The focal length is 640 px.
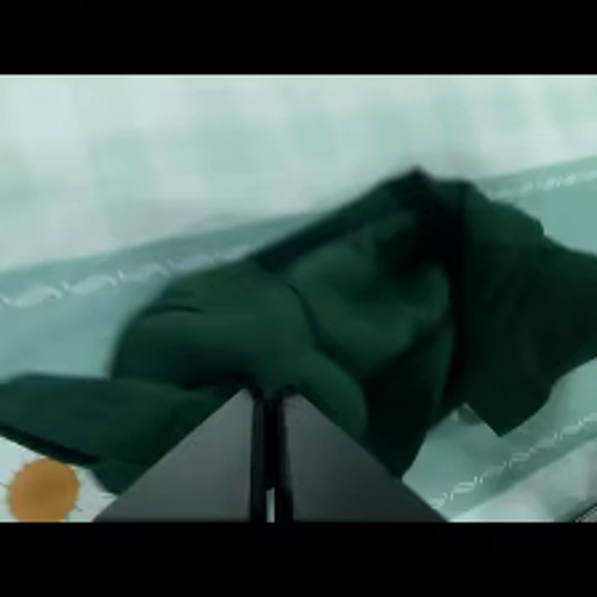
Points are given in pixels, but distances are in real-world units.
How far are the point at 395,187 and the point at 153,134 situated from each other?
198 mm

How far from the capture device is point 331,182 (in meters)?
0.496

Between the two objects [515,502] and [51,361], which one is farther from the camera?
[515,502]

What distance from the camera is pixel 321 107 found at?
1.657ft

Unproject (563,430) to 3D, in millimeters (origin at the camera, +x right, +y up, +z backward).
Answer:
(260, -111, -582)

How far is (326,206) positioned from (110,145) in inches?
6.53

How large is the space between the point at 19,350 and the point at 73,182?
110mm

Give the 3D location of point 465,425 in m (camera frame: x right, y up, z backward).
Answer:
(0.154, -0.096, -0.526)

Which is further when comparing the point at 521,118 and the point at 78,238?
the point at 521,118

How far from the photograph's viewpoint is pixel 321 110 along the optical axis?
0.504 metres

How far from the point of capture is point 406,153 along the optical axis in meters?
0.540

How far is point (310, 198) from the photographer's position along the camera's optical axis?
48.4 centimetres

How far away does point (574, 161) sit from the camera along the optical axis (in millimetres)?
648

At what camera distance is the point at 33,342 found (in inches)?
14.47

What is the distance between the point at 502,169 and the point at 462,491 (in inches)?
11.62

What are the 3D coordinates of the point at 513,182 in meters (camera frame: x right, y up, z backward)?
(0.220, 0.118, -0.599)

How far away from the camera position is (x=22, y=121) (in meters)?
0.391

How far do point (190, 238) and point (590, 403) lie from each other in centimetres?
41.7

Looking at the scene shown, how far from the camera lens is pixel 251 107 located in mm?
474

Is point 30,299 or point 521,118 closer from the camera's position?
point 30,299

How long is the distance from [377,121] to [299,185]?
0.338ft
